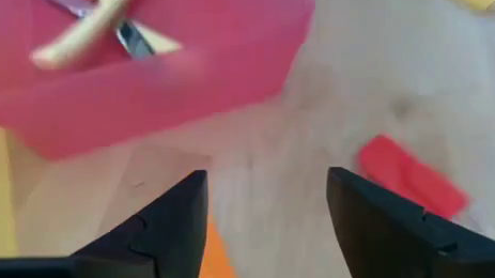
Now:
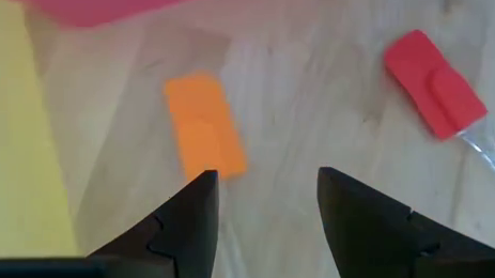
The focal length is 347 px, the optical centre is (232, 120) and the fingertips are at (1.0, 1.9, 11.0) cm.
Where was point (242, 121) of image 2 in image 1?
[227, 231]
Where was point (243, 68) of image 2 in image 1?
[225, 182]
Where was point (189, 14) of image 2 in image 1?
[172, 139]
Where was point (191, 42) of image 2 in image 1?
[174, 161]
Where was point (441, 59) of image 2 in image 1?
[409, 155]
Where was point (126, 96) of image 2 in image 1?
[108, 216]
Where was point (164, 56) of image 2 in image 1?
[148, 177]
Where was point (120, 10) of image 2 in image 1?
[106, 137]
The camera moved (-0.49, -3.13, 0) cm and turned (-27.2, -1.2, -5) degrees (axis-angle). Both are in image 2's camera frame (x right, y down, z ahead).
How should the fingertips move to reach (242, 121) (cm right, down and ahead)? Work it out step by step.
In image 1: (227, 231)
Lens distortion: small
Corrected for the turn = (227, 231) rotated by (27.2, 1.2, 5) degrees = (232, 62)
Parallax in y = 62 - 121 = -59 px
Pixels from centre = 62 - 120 = -58 px
Depth = (focal length * move down - pixels from centre * move ahead) / parallax = (347 * (-3.13) - (-58) * 0) / (-59) = (-1086.11 - 0) / (-59) = -1086.11 / (-59) = 18.4 cm
Right of the camera = (x - centre x) * depth / focal length = (242 - 232) * 18.4 / 347 = 0.5 cm
Down from the camera = (y - centre y) * depth / focal length = (121 - 120) * 18.4 / 347 = 0.1 cm
From the fingertips = (right, down, depth) - fingertips = (0.5, 0.1, 18.4) - (1.0, 1.9, 11.0) = (-0.5, -1.8, 7.4) cm
Would the fingertips close on that exact spot? no
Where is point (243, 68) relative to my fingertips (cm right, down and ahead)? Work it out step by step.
In image 1: (225, 182)
Lens distortion: small
Corrected for the turn = (225, 182) rotated by (27.2, 1.2, 5) degrees = (234, 13)
Parallax in y = 13 - 68 = -55 px
Pixels from centre = 13 - 120 = -107 px
Depth = (focal length * move down - pixels from centre * move ahead) / parallax = (347 * (-3.13) - (-107) * 0) / (-55) = (-1086.11 - 0) / (-55) = -1086.11 / (-55) = 19.7 cm
Right of the camera = (x - centre x) * depth / focal length = (243 - 232) * 19.7 / 347 = 0.6 cm
Down from the camera = (y - centre y) * depth / focal length = (68 - 120) * 19.7 / 347 = -3.0 cm
From the fingertips = (right, down, depth) - fingertips = (0.6, -3.0, 19.7) - (1.0, 1.9, 11.0) = (-0.4, -4.9, 8.7) cm
Would the fingertips close on that exact spot? no
